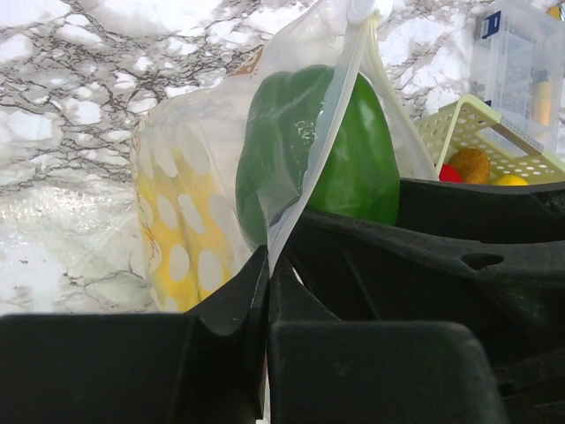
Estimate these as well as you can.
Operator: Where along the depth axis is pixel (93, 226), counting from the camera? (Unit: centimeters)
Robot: In this image, the depth of pixel (93, 226) is roughly 31.0 centimeters.
